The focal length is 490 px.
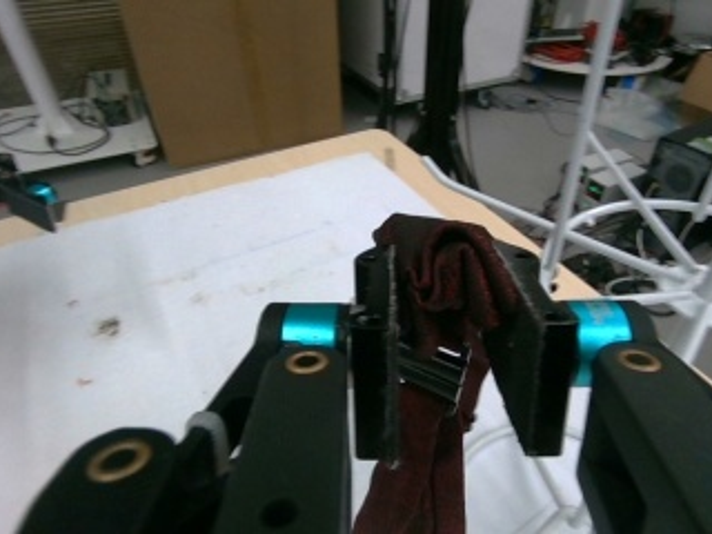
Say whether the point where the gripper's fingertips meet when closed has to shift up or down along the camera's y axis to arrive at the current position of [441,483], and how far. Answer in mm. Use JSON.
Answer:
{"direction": "down", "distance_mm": 47}

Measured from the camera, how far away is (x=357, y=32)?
2324mm

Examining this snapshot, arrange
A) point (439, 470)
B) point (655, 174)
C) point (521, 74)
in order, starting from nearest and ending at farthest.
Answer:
point (439, 470) → point (655, 174) → point (521, 74)

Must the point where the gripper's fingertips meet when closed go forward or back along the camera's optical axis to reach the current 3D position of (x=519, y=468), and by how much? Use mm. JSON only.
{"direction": "forward", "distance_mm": 193}

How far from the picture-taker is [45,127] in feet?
6.98

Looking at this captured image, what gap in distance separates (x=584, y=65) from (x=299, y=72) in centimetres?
162.1

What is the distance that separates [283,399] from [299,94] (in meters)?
2.12

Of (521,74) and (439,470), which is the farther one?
(521,74)

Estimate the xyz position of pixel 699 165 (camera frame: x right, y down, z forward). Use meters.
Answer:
(0.946, -0.279, 1.255)

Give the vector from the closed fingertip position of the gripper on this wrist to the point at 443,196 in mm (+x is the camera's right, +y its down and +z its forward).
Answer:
(89, -90, 464)

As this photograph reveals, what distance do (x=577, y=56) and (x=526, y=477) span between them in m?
2.89

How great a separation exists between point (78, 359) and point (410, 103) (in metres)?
2.18

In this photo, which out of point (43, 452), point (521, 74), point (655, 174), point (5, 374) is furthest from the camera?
point (521, 74)

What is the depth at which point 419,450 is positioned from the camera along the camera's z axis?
0.11 meters

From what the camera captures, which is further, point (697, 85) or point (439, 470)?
point (697, 85)

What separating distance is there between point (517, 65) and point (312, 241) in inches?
93.14

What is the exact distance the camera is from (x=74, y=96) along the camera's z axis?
2.27 m

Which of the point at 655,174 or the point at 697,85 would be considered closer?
the point at 655,174

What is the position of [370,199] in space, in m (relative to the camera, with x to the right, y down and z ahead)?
(0.018, -0.078, 0.559)

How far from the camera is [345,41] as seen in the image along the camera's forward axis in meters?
2.44

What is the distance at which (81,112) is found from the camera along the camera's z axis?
7.203 ft

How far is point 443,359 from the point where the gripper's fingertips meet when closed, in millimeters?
16

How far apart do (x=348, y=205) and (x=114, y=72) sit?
2.17 m

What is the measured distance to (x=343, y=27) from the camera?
240.8 cm

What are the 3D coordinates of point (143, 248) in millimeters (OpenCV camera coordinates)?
(-212, -19, 501)

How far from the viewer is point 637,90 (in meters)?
2.53

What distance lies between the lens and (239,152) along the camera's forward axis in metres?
2.12
